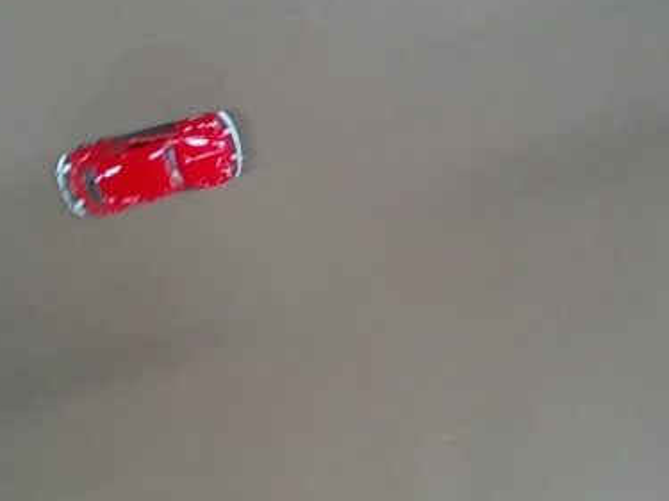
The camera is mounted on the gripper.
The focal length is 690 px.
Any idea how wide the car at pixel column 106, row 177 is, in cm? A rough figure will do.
Approximately 4 cm
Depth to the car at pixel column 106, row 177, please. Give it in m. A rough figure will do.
Approximately 0.43 m
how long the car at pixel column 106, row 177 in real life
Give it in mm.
Approximately 121 mm
